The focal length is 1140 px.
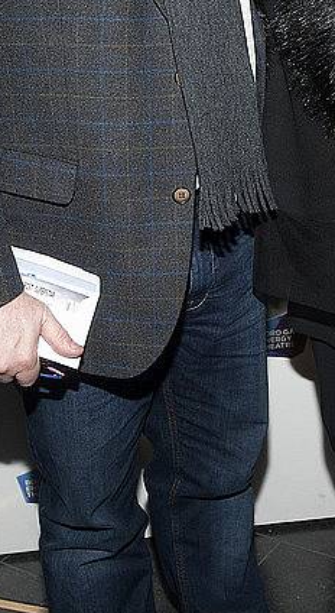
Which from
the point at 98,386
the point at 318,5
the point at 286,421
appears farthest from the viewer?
the point at 286,421

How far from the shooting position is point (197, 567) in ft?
6.53

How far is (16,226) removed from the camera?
1567 mm

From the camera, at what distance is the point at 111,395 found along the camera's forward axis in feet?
5.56

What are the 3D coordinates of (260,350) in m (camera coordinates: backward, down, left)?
(-1.87, 0.07, -0.15)

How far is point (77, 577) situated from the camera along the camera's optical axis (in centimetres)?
179

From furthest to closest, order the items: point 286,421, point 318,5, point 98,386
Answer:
point 286,421, point 98,386, point 318,5

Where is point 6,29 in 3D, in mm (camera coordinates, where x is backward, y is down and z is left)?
(-1485, -363, 213)

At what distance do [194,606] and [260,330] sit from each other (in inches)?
19.8

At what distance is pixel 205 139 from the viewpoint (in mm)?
1529

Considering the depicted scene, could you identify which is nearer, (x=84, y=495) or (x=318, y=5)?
(x=318, y=5)

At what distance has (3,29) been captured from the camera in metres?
1.49

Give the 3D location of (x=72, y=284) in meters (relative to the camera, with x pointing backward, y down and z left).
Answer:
(-1.55, -0.03, 0.13)

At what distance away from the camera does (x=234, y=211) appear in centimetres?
159

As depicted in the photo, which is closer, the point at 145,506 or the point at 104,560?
the point at 104,560

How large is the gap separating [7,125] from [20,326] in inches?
10.6

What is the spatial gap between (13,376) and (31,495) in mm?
995

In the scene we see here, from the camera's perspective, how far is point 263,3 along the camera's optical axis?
1576 mm

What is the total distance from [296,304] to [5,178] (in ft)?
1.56

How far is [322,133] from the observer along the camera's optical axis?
1515 millimetres

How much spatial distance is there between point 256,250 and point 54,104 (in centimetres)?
42

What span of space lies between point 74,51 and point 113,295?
34cm

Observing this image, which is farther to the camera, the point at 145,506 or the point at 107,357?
the point at 145,506
